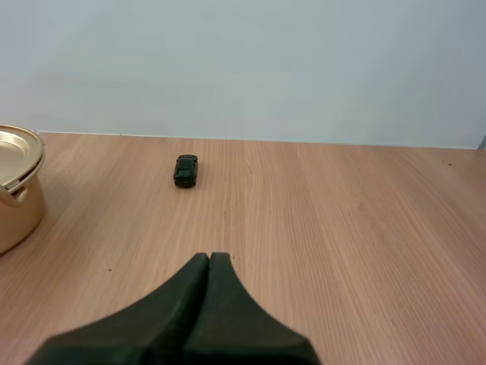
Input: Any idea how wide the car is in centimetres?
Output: About 2.8cm.
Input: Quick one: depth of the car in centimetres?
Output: About 36.8cm.
